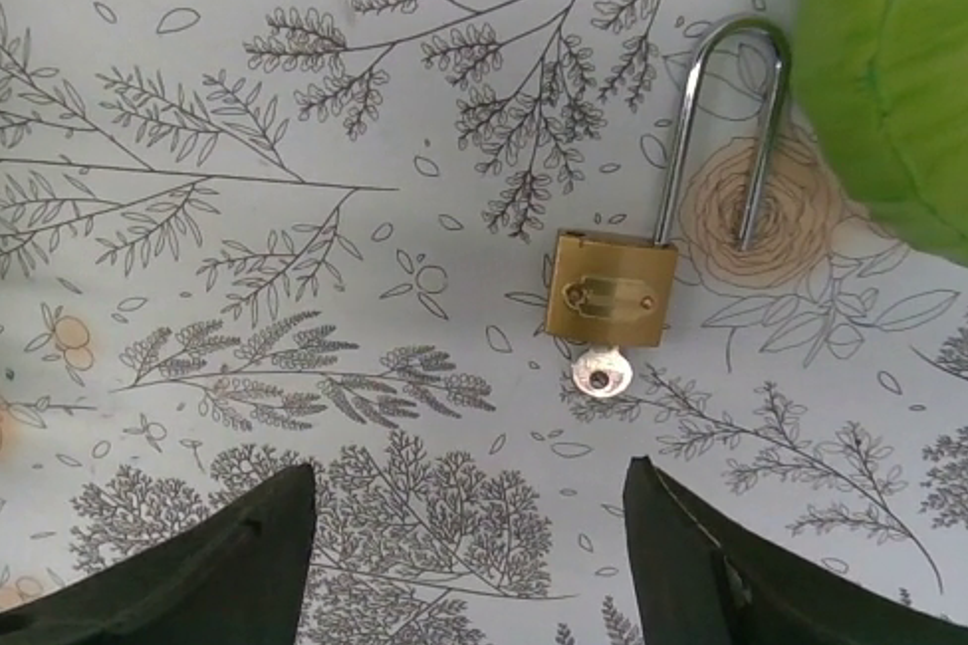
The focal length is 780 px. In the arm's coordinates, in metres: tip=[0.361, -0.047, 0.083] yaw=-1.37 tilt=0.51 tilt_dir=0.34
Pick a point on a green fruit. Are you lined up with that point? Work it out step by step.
Green fruit: pixel (953, 76)
Where the gripper would land: (492, 360)
Offset right in the picture ≈ 0.074 m
Offset up in the picture ≈ 0.073 m
Picture right, in the arm's axes = (cos(yaw), sin(yaw)) = (cos(-1.37), sin(-1.37)) = (0.199, -0.980)
Picture up, in the arm's axes = (-sin(yaw), cos(yaw)) = (0.980, 0.199)
Move = offset right · picture right + offset up · picture up = 0.074 · (0.199, -0.980) + 0.073 · (0.980, 0.199) = (0.086, -0.058) m
Goal = tip + move = (0.361, -0.047) + (0.086, -0.058) = (0.447, -0.105) m
Length of the move = √(0.086² + (-0.058)²) = 0.104 m
Lined up (within 0.02 m)? 0.104 ≥ 0.02, so no
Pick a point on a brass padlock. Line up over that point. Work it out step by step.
Brass padlock: pixel (613, 286)
Where the gripper would land: (492, 360)
Offset right in the picture ≈ 0.030 m
Offset up in the picture ≈ 0.024 m
Picture right, in the arm's axes = (cos(yaw), sin(yaw)) = (cos(-1.37), sin(-1.37)) = (0.199, -0.980)
Picture up, in the arm's axes = (-sin(yaw), cos(yaw)) = (0.980, 0.199)
Move = offset right · picture right + offset up · picture up = 0.030 · (0.199, -0.980) + 0.024 · (0.980, 0.199) = (0.029, -0.025) m
Goal = tip + move = (0.361, -0.047) + (0.029, -0.025) = (0.390, -0.072) m
Length of the move = √(0.029² + (-0.025)²) = 0.038 m
Lined up before moving (within 0.02 m)? 0.038 ≥ 0.02, so no
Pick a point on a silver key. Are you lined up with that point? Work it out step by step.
Silver key: pixel (598, 374)
Where the gripper would land: (492, 360)
Offset right in the picture ≈ 0.029 m
Offset up in the picture ≈ -0.002 m
Picture right, in the arm's axes = (cos(yaw), sin(yaw)) = (cos(-1.37), sin(-1.37)) = (0.199, -0.980)
Picture up, in the arm's axes = (-sin(yaw), cos(yaw)) = (0.980, 0.199)
Move = offset right · picture right + offset up · picture up = 0.029 · (0.199, -0.980) + (-0.002) · (0.980, 0.199) = (0.004, -0.029) m
Goal = tip + move = (0.361, -0.047) + (0.004, -0.029) = (0.365, -0.076) m
Length of the move = √(0.004² + (-0.029)²) = 0.029 m
Lined up (within 0.02 m)? 0.029 ≥ 0.02, so no
